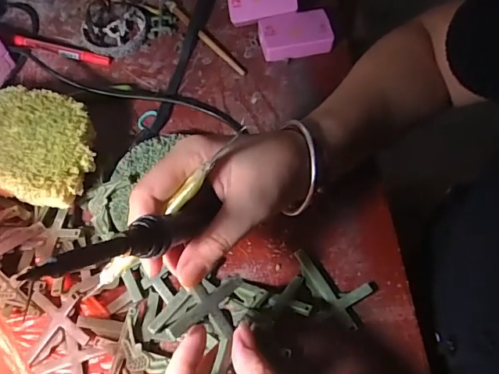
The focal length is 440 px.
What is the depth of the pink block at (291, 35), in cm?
45.0
